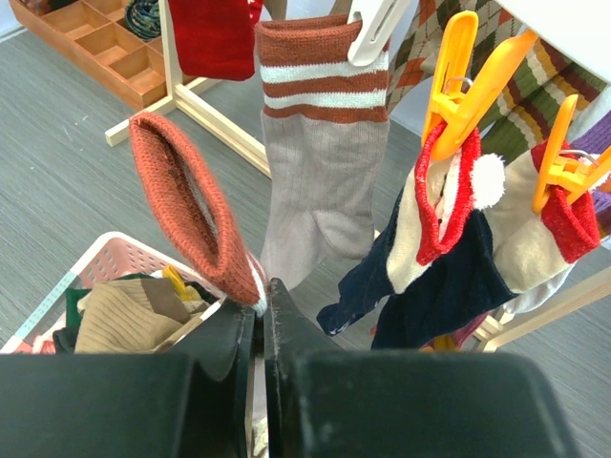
The distance between the lens and the rust striped cuff at pixel x=323, y=86 is 20.9 centimetres.
In this photo, of the surface at x=180, y=163 and the surface at x=117, y=326, the one closer to the camera is the surface at x=180, y=163.
The image puts the rust-orange cuff at pixel x=186, y=216 at a depth of 10.3 centimetres.
Between the surface at x=55, y=382 and the rust striped cuff at pixel x=323, y=86, the distance is 19.9 centimetres.
From the camera's viewpoint, the farther of the surface at x=55, y=382 and the surface at x=338, y=79 is the surface at x=338, y=79.
The depth of the surface at x=200, y=132 is 65.7 centimetres.
The z-distance from the camera to the surface at x=3, y=308 is 45.4 centimetres.
Relative to the camera, the surface at x=217, y=317 sits at a depth of 10.1 centimetres.
